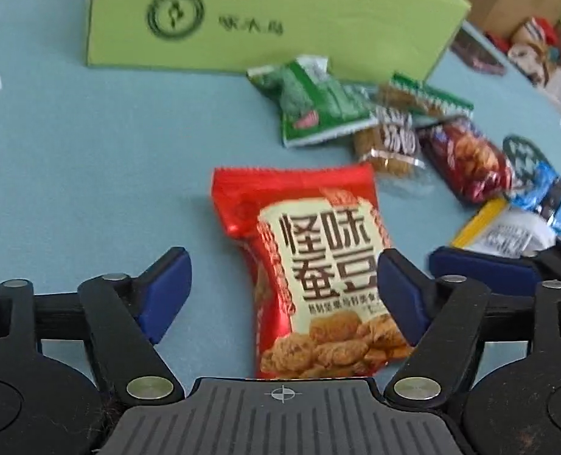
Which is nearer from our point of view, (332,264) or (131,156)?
(332,264)

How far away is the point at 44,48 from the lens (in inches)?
9.51

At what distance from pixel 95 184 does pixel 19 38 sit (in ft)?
0.441

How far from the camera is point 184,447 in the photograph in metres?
0.055

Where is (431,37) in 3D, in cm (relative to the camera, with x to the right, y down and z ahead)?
(11.9, -14.6, 31.9)

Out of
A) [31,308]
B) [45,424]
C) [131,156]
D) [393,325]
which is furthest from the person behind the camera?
[131,156]

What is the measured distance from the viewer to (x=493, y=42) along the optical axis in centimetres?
82.2

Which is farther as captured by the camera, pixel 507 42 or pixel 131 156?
pixel 507 42

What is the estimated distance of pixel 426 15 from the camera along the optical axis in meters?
0.299

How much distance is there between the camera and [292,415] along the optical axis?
61 mm

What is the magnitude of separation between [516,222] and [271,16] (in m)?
0.200

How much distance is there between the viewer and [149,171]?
0.215m

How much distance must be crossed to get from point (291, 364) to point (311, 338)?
13mm

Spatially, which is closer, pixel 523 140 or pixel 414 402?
pixel 414 402

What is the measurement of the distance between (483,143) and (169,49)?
0.722ft

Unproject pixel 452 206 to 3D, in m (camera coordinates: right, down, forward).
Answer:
(0.112, -0.011, 0.282)

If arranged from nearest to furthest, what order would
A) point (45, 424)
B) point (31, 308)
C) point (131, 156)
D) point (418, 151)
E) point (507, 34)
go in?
point (45, 424) < point (31, 308) < point (131, 156) < point (418, 151) < point (507, 34)

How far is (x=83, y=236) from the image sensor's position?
0.181m

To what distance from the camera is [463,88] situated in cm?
41.5

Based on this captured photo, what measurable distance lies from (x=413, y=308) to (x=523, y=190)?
236mm

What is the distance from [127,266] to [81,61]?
0.147m

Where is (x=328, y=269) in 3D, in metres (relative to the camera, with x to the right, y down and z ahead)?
(0.019, 0.017, 0.181)

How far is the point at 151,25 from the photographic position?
0.238 metres
